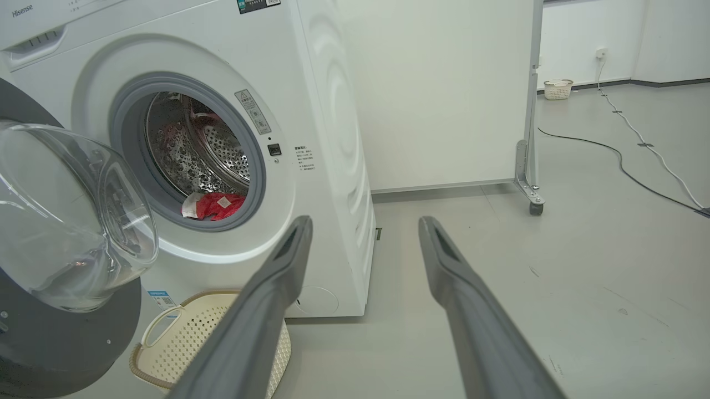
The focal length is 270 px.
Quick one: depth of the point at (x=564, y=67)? About 1905 mm
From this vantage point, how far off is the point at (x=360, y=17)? About 810 mm
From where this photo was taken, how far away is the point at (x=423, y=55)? About 827 mm
